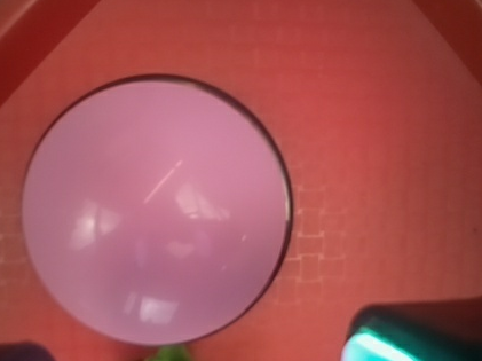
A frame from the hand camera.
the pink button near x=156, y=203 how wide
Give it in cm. 7.2
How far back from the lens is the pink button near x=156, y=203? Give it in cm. 9.9
